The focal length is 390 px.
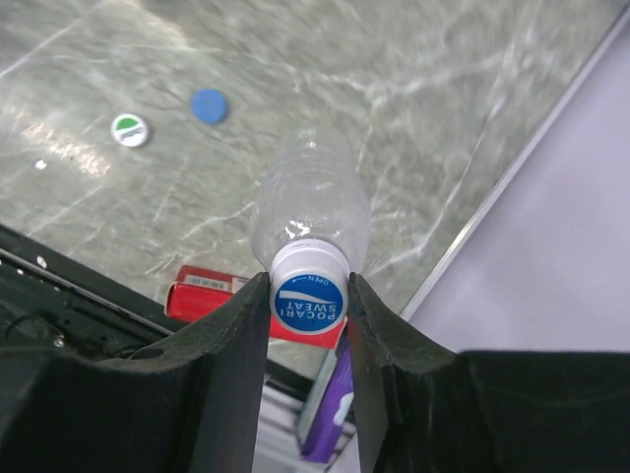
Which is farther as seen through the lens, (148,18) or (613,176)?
(613,176)

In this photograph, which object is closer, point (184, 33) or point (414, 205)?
point (184, 33)

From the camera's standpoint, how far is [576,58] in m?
0.453

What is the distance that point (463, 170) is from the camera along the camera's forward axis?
0.462 meters

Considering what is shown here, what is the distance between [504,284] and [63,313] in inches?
19.11

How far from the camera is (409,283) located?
487mm

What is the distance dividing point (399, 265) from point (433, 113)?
7.17 inches

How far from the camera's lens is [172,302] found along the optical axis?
384 mm

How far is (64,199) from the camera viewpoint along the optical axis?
0.386 meters

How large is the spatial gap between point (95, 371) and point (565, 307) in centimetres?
41.6

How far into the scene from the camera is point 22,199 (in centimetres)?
37.8

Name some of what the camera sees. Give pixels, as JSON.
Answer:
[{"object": "clear plastic bottle", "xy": [313, 202]}]

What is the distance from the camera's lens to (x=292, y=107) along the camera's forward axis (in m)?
0.405

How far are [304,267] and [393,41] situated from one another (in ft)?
1.181

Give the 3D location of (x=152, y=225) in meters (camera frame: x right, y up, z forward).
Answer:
(-0.180, 0.010, 0.409)

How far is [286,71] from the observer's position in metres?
0.395

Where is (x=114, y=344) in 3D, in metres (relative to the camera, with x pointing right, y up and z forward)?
(-0.230, -0.122, 0.426)

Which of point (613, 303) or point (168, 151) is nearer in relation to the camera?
point (613, 303)
